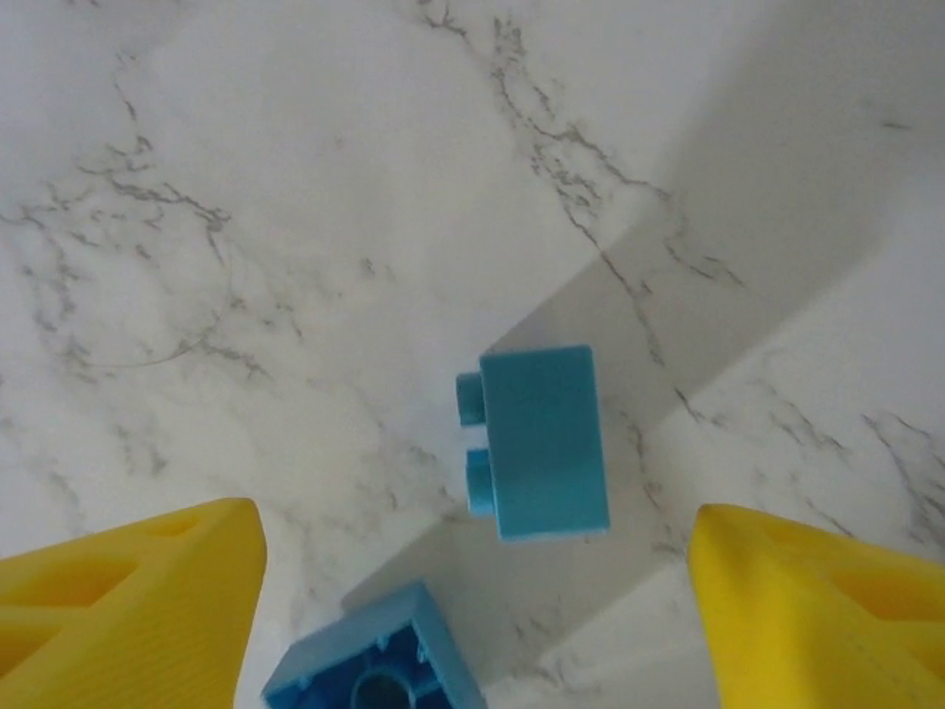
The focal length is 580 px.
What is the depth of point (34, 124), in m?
0.129
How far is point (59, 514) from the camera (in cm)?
12.8
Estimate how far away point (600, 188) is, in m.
0.129
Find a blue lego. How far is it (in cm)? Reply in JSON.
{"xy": [539, 479], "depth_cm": 9.7}
